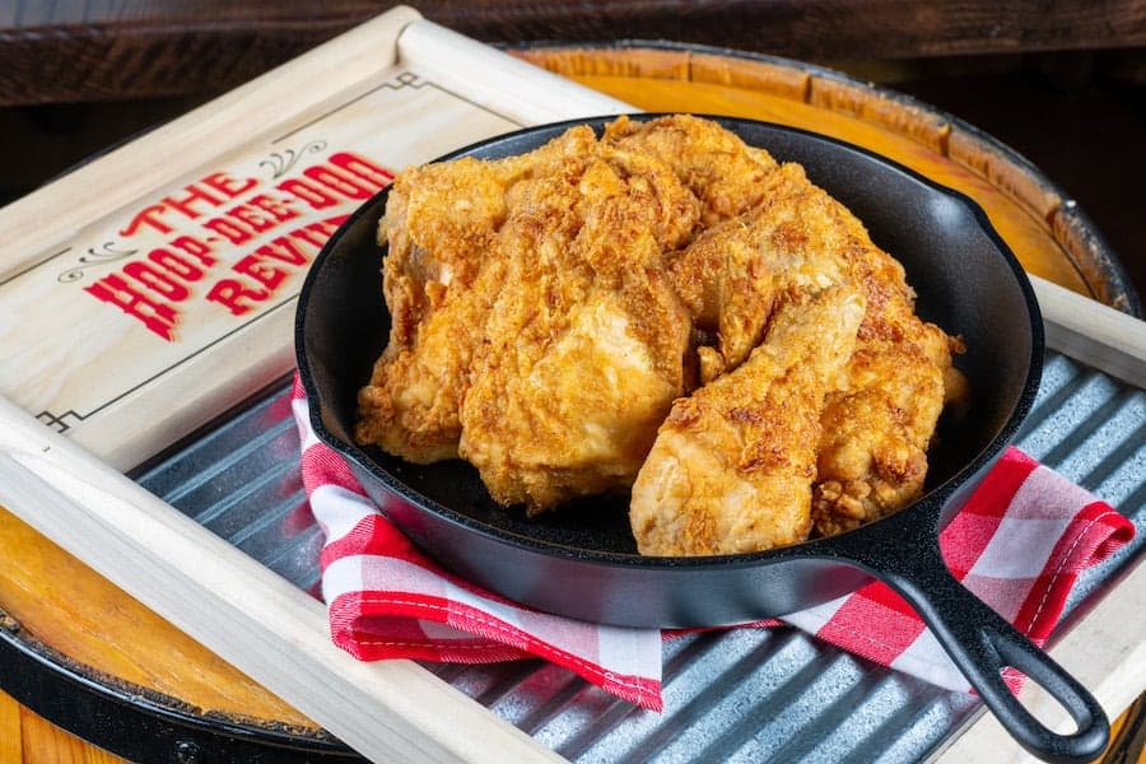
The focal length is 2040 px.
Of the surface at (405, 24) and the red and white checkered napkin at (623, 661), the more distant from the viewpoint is the surface at (405, 24).
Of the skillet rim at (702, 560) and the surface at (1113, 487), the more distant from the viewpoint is the surface at (1113, 487).
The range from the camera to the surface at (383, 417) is 79.8 centimetres.
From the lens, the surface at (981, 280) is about 83.1 centimetres away.
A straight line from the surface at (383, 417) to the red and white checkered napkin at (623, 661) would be 14.0 centimetres long.
